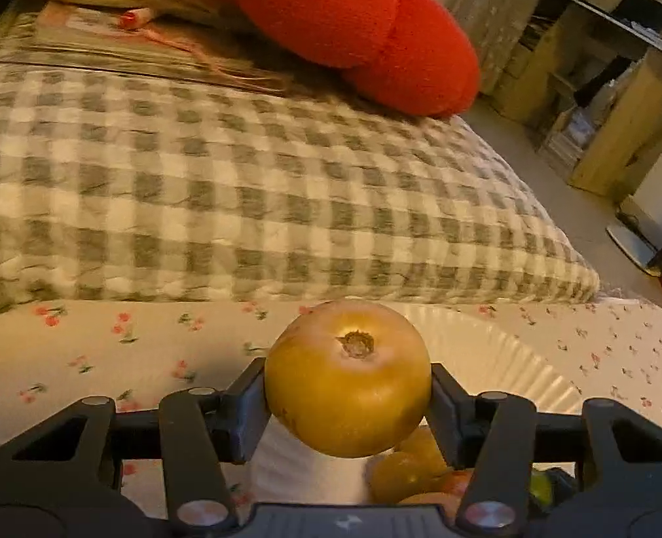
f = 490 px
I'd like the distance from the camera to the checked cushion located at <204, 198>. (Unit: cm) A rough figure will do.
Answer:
Around 26 cm
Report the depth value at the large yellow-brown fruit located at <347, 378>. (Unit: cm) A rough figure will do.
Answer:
Around 12 cm
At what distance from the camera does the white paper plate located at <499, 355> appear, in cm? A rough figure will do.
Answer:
Around 28 cm
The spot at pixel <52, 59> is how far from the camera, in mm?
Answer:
Around 283 mm
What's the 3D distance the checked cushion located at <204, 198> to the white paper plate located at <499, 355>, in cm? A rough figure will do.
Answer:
Around 20 cm
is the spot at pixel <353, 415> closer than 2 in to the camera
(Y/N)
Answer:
N
